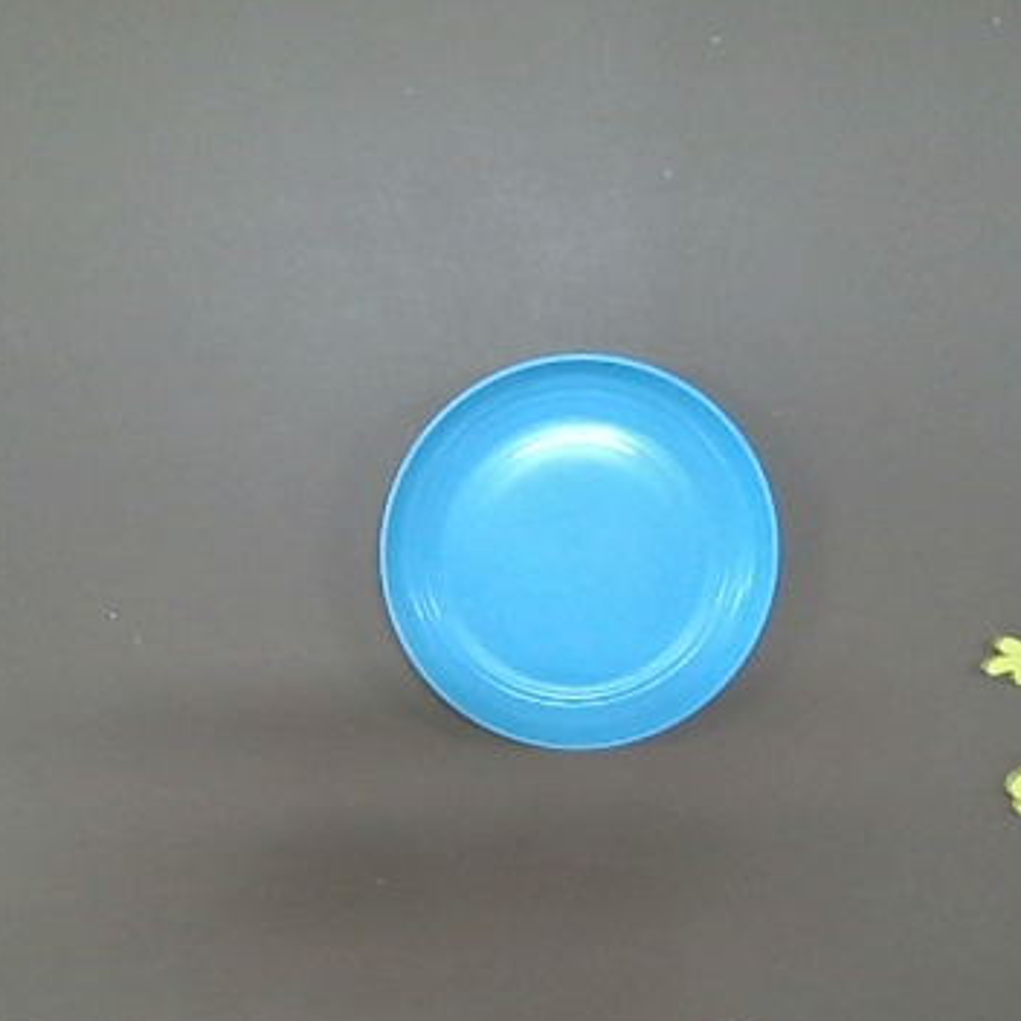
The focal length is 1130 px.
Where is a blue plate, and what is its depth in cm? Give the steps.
Location: (584, 555)
Endpoints: (378, 552), (778, 552)
Span in pixels = 778 - 378 = 400 px
Real span ≈ 19.9 cm
Distance = focal length × real span / span in pixels = 1130 × 19.9 / 400 = 56.2 cm
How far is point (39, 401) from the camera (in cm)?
57.2
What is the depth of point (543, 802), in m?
0.605
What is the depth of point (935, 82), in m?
0.545
